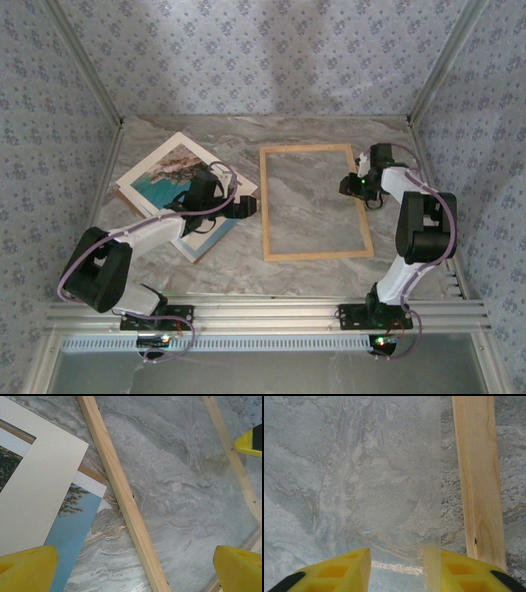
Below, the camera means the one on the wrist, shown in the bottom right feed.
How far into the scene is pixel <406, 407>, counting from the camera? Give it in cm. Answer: approx. 11.7 cm
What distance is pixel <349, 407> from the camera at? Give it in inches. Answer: approx. 5.3 in
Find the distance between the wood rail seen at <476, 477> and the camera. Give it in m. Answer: approx. 0.096 m
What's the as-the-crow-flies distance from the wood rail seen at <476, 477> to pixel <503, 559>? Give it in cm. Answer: approx. 5.3 cm
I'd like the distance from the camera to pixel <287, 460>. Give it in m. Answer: approx. 0.172 m
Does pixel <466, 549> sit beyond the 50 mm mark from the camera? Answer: yes
